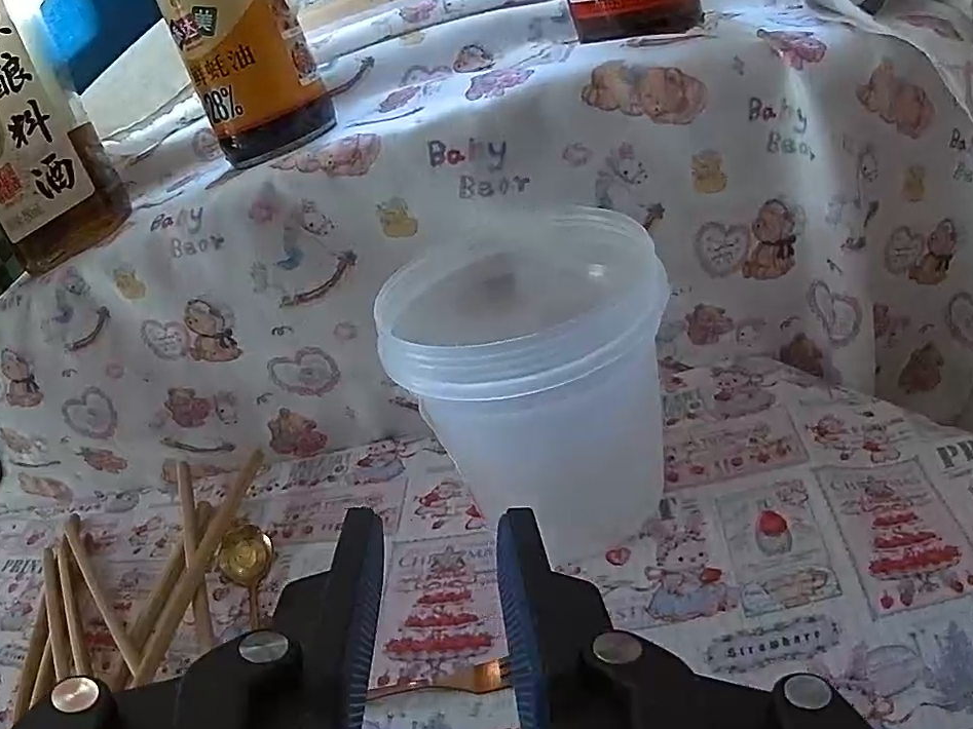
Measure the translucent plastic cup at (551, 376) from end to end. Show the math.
Actual size ≈ 13.3 cm
Edges: (483, 230), (626, 536)
Apparent size = √((626 - 483)² + (536 - 230)²) = 338 px
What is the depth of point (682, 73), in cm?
21.5
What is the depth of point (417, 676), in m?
0.203
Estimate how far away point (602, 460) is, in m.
0.200
